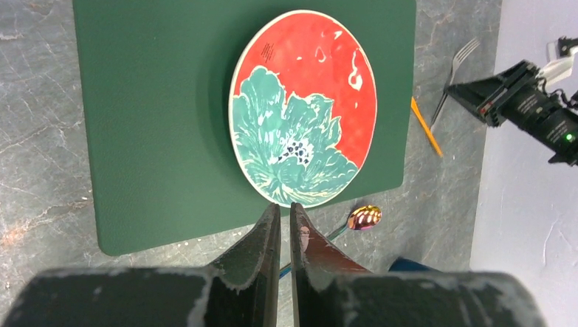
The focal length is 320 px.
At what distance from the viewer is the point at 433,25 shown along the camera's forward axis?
1.741 feet

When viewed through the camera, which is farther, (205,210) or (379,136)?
(379,136)

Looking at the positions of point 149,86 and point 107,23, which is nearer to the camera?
point 107,23

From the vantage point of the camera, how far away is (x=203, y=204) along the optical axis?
324 mm

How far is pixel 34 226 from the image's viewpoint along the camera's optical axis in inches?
9.48

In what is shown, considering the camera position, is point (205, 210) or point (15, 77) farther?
point (205, 210)

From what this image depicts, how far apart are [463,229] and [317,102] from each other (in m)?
0.566

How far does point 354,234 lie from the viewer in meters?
0.484

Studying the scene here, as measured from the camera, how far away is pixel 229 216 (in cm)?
34.4

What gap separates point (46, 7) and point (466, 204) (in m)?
0.790

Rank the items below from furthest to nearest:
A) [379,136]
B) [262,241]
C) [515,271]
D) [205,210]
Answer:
[515,271]
[379,136]
[205,210]
[262,241]

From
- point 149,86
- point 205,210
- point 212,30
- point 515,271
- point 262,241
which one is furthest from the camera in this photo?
point 515,271

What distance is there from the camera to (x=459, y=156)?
2.180 ft

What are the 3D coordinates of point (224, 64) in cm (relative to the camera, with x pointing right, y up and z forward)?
(-6.4, 9.7, 31.5)

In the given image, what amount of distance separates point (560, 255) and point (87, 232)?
86.4cm

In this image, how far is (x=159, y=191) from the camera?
29.5 centimetres

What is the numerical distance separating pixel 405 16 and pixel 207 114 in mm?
350

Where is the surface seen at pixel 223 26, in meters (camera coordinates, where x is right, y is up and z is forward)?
(-0.064, 0.133, 0.309)

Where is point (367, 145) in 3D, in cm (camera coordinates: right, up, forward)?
(10.4, 2.3, 42.6)

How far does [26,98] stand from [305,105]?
0.254 metres

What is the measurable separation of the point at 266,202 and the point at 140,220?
0.137 m

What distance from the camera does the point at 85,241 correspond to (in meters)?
0.264

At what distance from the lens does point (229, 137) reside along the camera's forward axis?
331 mm
